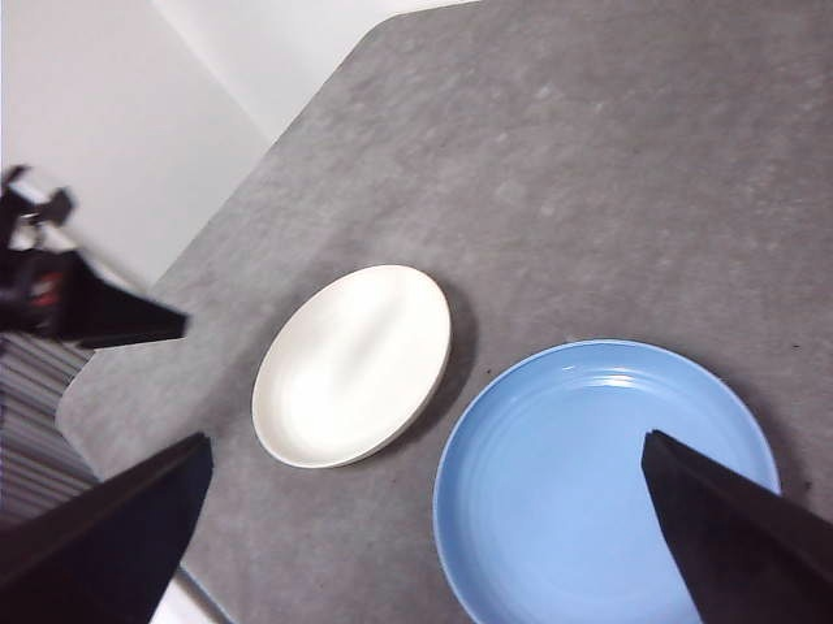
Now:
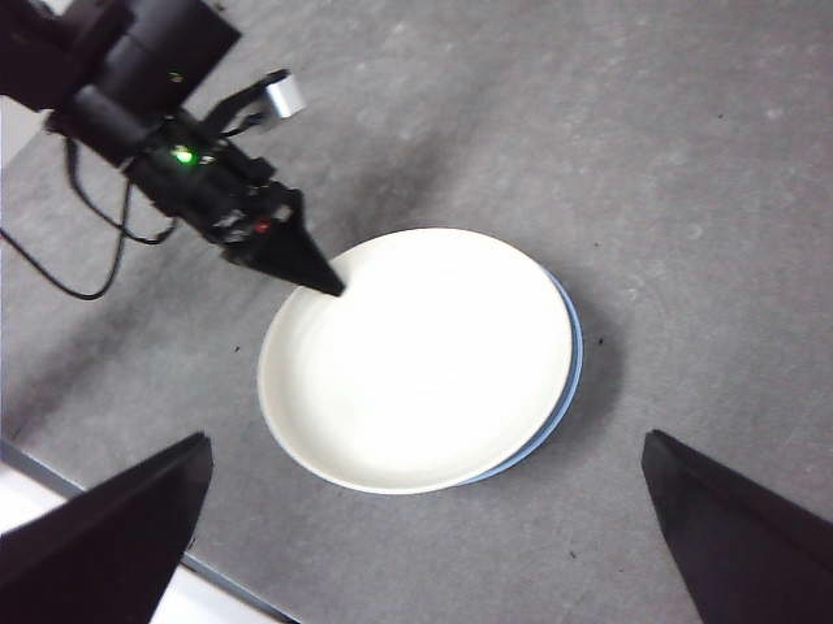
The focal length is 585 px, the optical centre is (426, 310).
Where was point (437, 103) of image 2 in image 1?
[585, 171]
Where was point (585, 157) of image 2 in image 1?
[774, 229]
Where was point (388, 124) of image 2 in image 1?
[529, 198]
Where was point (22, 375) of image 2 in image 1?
hidden
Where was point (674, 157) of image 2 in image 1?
out of view
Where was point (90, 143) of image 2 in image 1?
moved
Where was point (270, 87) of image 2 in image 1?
moved
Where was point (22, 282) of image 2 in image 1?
[183, 367]
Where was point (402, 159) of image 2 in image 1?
[544, 237]
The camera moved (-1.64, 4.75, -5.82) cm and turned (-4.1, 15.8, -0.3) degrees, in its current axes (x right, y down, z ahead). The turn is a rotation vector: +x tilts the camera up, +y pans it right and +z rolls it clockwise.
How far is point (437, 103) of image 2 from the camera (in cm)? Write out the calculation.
In image 1: (585, 171)
Lens distortion: small
Without the rotation = (585, 171) rotated by (4.1, -15.8, 0.3) degrees = (422, 132)
Parallax in y = 132 - 103 = 29 px
Pixels from centre = 132 - 310 = -178 px
Depth = (focal length * move down - pixels from centre * move ahead) / parallax = (585 * 4.75 - (-178) * (-5.82)) / 29 = (2778.75 - 1035.96) / 29 = 1742.79 / 29 = 60.1 cm
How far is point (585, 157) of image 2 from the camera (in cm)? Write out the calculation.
In image 1: (774, 229)
Lens distortion: small
Without the rotation = (774, 229) rotated by (4.1, -15.8, 0.3) degrees = (585, 198)
Parallax in y = 198 - 157 = 41 px
Pixels from centre = 198 - 310 = -112 px
Depth = (focal length * move down - pixels from centre * move ahead) / parallax = (585 * 4.75 - (-112) * (-5.82)) / 41 = (2778.75 - 651.84) / 41 = 2126.91 / 41 = 51.9 cm
